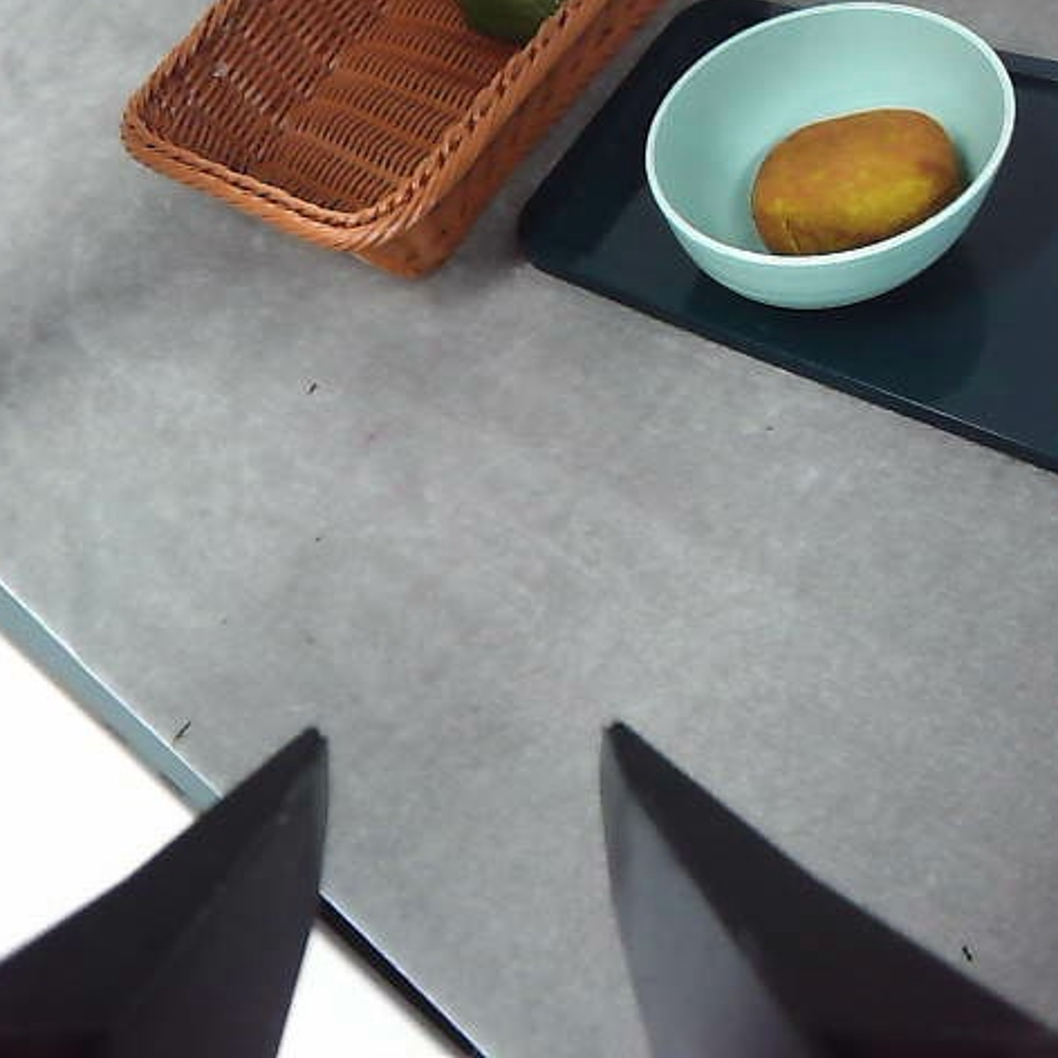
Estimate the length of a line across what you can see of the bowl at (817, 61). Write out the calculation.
Physical size ≈ 11.8 cm
Opposite edges: (674, 232), (1002, 67)
Size in pixels = √((1002 - 674)² + (232 - 67)²) = 367 px
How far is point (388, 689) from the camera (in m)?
0.373
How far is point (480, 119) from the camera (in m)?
0.404
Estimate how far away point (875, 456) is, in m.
0.353
